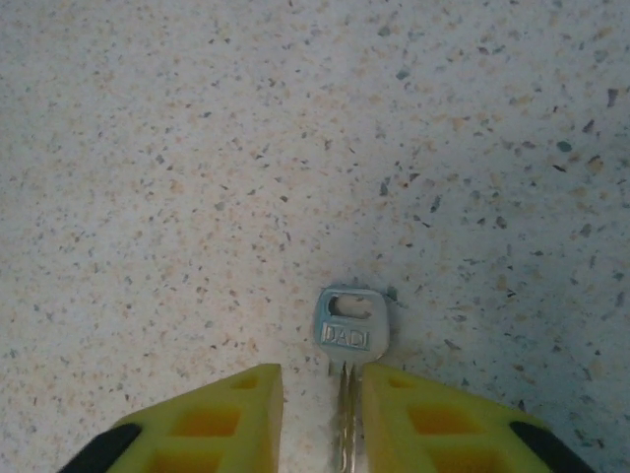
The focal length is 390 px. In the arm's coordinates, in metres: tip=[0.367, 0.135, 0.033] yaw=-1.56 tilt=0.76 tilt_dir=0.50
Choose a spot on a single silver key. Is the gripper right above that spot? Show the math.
Single silver key: at (351, 330)
Going straight down, the gripper lands at: (353, 372)
Gap right in the picture ≈ 0.000 m
Gap up in the picture ≈ 0.012 m
Picture right, in the arm's axes = (cos(yaw), sin(yaw)) = (cos(-1.56), sin(-1.56)) = (0.011, -1.000)
Picture up, in the arm's axes = (-sin(yaw), cos(yaw)) = (1.000, 0.011)
Move = gap right × picture right + gap up × picture up = 0.000 × (0.011, -1.000) + 0.012 × (1.000, 0.011) = (0.012, 0.000) m
Goal = tip + move = (0.367, 0.135) + (0.012, 0.000) = (0.379, 0.135) m
Distance to move = √(0.012² + 0.000²) = 0.012 m
Lined up (within 0.02 m)? 0.012 < 0.02, so yes
